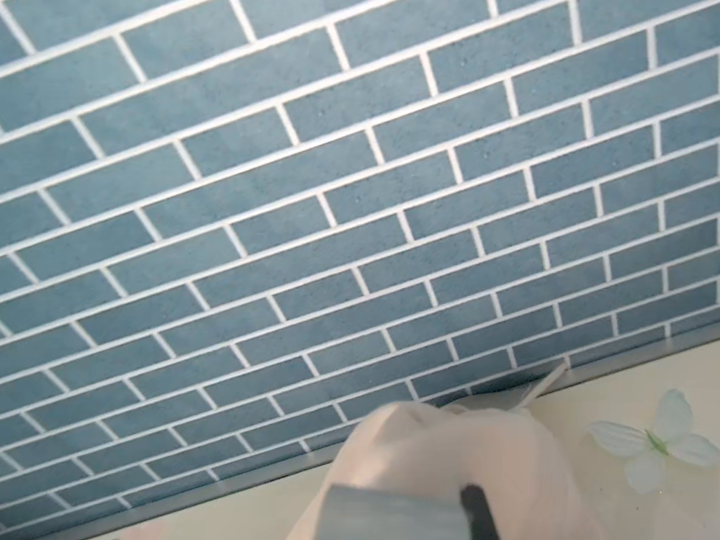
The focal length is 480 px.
What's the camera's distance to pixel (433, 301), in inches?
Answer: The depth is 20.7 in.
How far away does pixel (309, 218) sit from the point where this was shot, in inches?
Answer: It's about 18.8 in away.
Who's farther from the camera here, pixel (84, 111) or pixel (179, 251)?
Answer: Pixel (179, 251) is deeper.
the depth at pixel (142, 253), in inches?
Answer: Roughly 19.7 in from the viewpoint.
How far away from the viewer does pixel (502, 358) sit, in inches?
Answer: 22.5 in from the camera.
